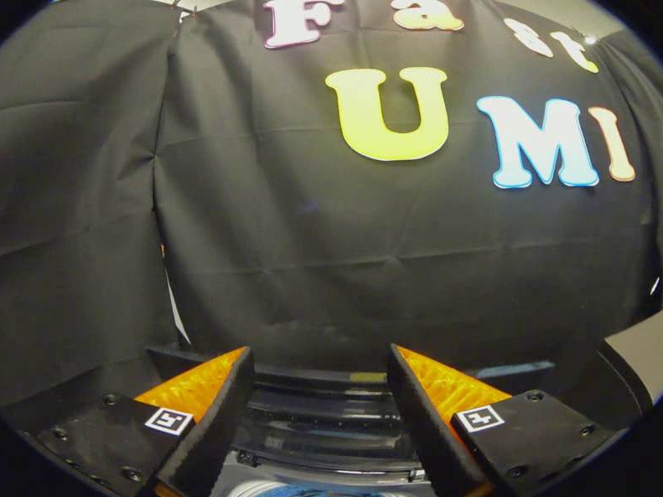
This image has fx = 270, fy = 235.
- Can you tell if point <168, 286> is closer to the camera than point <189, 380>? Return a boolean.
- false
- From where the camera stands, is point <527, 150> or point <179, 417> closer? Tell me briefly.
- Pretty sure it's point <179, 417>.
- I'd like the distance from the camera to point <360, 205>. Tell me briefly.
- Around 65.0 centimetres.
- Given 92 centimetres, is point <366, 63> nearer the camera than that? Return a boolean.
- true
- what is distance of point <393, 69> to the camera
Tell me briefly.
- Point <393, 69> sits about 59.0 centimetres away.
